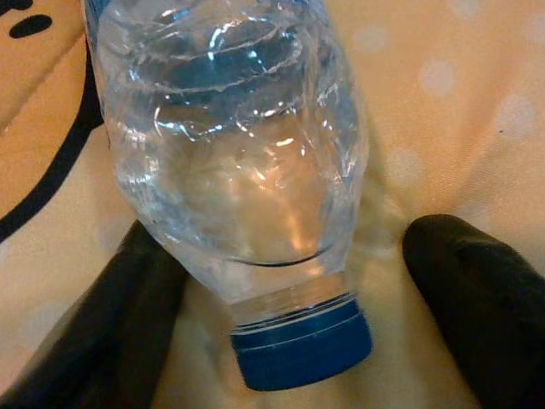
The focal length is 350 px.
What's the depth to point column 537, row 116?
Estimated at 103 millimetres.
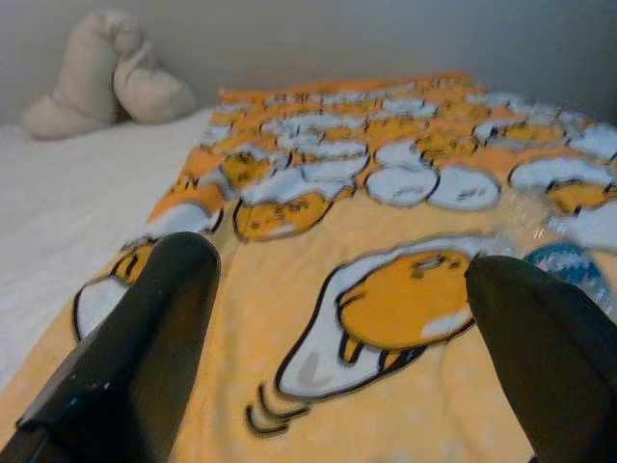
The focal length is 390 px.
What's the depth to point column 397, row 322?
Estimated at 326 millimetres.
